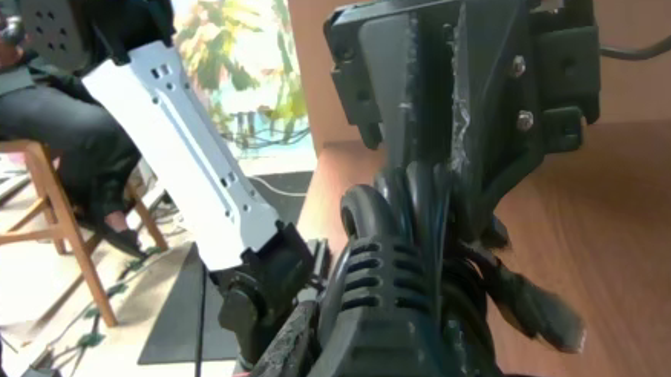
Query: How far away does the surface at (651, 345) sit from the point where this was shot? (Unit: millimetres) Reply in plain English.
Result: Measured from the camera, the surface at (651, 345) is 502 mm away.
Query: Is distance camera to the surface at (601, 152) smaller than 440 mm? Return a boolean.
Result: False
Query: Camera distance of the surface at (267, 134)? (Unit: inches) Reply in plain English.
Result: The distance between the lens and the surface at (267, 134) is 108.8 in.
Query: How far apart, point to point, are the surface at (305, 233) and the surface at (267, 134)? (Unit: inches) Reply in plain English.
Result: In the real scene, the surface at (305, 233) and the surface at (267, 134) are separated by 80.8 in, point to point.
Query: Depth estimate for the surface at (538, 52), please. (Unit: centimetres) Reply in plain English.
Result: The depth of the surface at (538, 52) is 17.7 cm.
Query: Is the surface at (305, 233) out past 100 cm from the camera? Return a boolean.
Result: False
